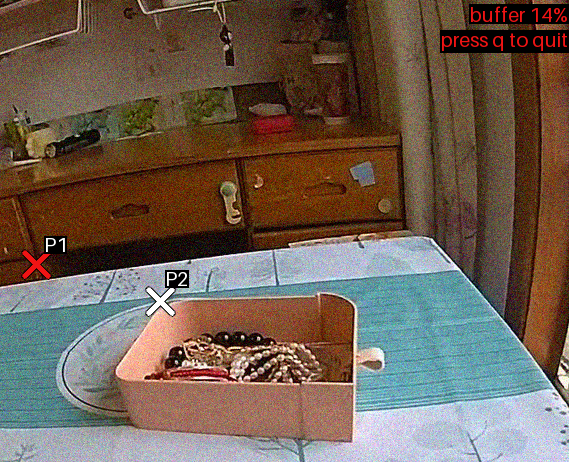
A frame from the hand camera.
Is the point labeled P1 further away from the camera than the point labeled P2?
Yes

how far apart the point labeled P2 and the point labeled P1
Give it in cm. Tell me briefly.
Going straight from the point labeled P2 to the point labeled P1 covers 69.6 cm.

